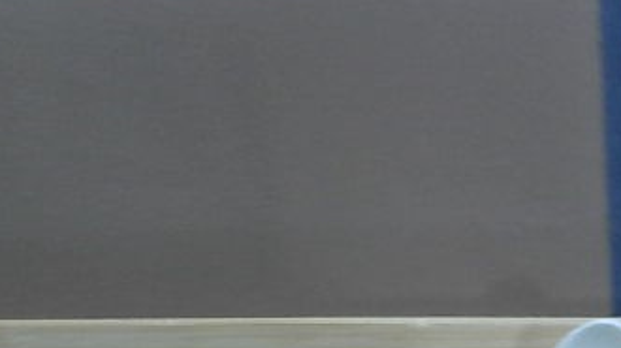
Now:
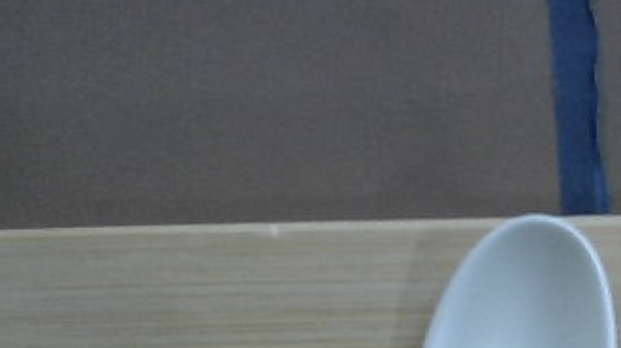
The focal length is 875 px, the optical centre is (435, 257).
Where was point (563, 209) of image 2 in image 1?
[615, 310]
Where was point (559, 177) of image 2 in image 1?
[611, 288]
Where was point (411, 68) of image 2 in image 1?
[508, 209]
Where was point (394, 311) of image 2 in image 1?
out of view
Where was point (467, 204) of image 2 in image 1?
[546, 304]
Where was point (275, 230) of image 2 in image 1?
[421, 323]
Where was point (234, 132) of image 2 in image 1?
[384, 250]
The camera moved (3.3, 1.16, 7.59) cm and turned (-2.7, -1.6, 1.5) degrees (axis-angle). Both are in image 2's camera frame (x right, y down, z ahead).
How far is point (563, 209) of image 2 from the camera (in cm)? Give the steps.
Match in image 1: (615, 310)
Lens distortion: small
Corrected for the turn = (615, 310) rotated by (2.7, 1.6, -1.5) degrees = (641, 264)
Disparity in x = 641 − 563 = 78 px
Pixels from centre = 641 − 435 = 206 px
Depth = (focal length × move right − pixels from centre × move ahead) / disparity = (875 × 3.3 − 206 × 7.59) / 78 = (2887.5 − 1563.54) / 78 = 1323.96 / 78 = 17.0 cm
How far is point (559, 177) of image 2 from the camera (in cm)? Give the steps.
Match in image 1: (611, 288)
Lens distortion: small
Corrected for the turn = (611, 288) rotated by (2.7, 1.6, -1.5) degrees = (637, 242)
Disparity in x = 637 − 559 = 78 px
Pixels from centre = 637 − 435 = 202 px
Depth = (focal length × move right − pixels from centre × move ahead) / disparity = (875 × 3.3 − 202 × 7.59) / 78 = (2887.5 − 1533.18) / 78 = 1354.32 / 78 = 17.4 cm
